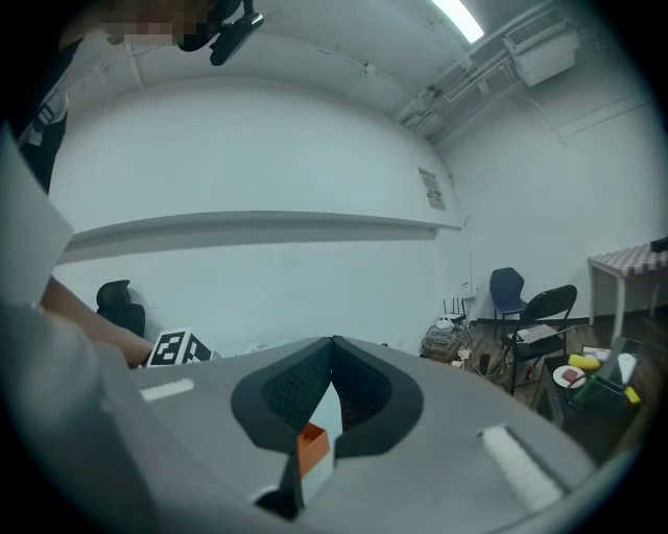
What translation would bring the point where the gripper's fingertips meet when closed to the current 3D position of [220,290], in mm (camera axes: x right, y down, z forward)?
(-686, 107, 722)

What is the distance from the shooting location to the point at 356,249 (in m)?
1.25

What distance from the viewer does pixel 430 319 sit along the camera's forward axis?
148.8 cm

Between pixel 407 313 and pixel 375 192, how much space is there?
112.3cm

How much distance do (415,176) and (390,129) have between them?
713mm

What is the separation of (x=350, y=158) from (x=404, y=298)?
1.33 metres

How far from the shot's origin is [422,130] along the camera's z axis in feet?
5.83

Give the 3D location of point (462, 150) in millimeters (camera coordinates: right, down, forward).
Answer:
(1849, -1643, 1593)

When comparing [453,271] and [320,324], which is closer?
[320,324]

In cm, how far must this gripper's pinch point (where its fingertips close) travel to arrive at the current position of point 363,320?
115.9

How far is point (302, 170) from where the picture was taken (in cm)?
98.4

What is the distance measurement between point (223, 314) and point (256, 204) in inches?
26.98

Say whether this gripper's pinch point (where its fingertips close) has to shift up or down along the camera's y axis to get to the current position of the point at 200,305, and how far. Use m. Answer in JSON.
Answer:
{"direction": "down", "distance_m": 0.194}

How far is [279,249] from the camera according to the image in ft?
3.33

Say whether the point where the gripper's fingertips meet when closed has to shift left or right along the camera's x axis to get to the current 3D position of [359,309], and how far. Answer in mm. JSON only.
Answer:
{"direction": "right", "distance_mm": 197}

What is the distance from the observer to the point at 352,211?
1093mm

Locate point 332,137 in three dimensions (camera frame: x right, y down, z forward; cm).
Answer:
(-2.1, -109.5, 113.8)

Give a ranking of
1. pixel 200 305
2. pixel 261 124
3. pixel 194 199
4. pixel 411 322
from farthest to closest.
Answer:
pixel 411 322
pixel 261 124
pixel 200 305
pixel 194 199

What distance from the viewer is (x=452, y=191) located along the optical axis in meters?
1.85

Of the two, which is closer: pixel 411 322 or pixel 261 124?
pixel 261 124

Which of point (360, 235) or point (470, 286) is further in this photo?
point (470, 286)

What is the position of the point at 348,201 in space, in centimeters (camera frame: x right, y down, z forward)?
(9.6, -45.3, 109.2)

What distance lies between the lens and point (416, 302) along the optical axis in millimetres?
1428

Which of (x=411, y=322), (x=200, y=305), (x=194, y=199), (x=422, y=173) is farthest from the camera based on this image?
(x=422, y=173)

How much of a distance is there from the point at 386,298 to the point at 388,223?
685mm

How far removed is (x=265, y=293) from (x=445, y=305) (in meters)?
1.87

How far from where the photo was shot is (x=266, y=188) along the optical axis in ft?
2.86
